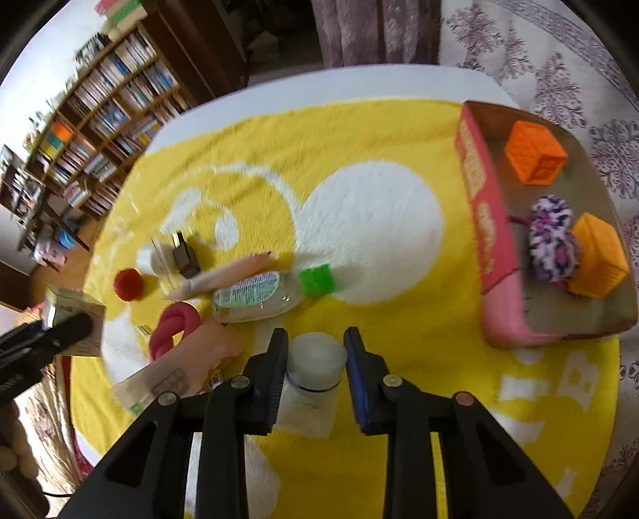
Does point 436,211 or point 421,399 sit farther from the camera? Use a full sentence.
Depth comparison of point 436,211 and point 421,399: the farther is point 436,211.
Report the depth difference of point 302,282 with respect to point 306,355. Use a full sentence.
From the viewpoint, point 302,282 is farther than point 306,355 by approximately 0.07 m.
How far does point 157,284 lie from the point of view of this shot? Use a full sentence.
In this image, the depth of point 157,284 is roughly 0.22 m.
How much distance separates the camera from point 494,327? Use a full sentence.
The depth of point 494,327 is 0.13 m.
